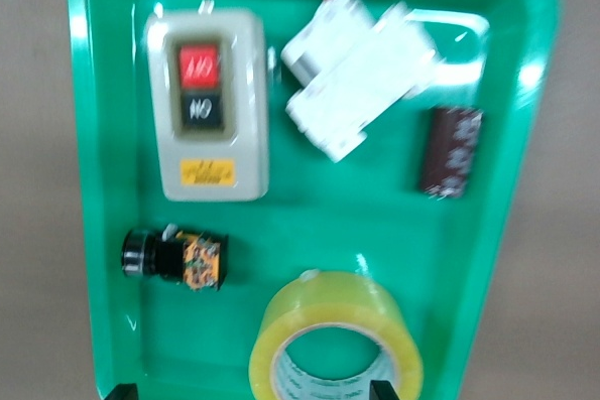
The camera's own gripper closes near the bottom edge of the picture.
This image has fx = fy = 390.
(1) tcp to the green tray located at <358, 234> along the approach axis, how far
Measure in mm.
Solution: Along the tool axis, the green tray located at <358, 234> sits beyond the tool tip by 113 mm.
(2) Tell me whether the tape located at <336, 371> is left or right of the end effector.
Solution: To bring the tool in line with the tape located at <336, 371>, nudge it right.
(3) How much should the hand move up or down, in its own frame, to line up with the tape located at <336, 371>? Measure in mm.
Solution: The up/down offset of the tape located at <336, 371> from the tool axis, in the end effector's frame, is 53 mm down.
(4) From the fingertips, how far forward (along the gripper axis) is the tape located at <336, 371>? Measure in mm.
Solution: The forward distance from the fingertips along the gripper's axis to the tape located at <336, 371> is 142 mm.
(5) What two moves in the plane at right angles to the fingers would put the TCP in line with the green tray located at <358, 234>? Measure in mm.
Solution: To face the green tray located at <358, 234> head-on, the hand should translate 64 mm to the right and 58 mm up.
